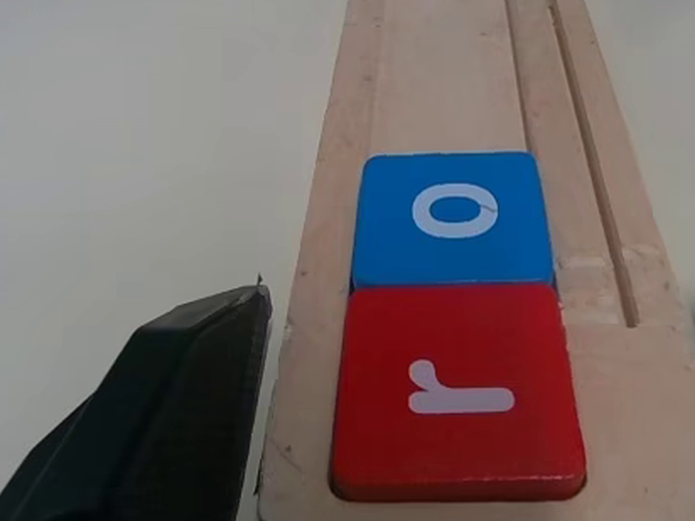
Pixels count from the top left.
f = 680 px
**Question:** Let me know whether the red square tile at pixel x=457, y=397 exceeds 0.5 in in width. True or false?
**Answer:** true

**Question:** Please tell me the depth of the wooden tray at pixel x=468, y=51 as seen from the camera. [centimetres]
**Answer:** 16.1 cm

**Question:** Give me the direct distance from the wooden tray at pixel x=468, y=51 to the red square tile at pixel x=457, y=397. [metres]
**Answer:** 0.099 m

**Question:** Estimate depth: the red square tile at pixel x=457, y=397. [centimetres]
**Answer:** 8.7 cm

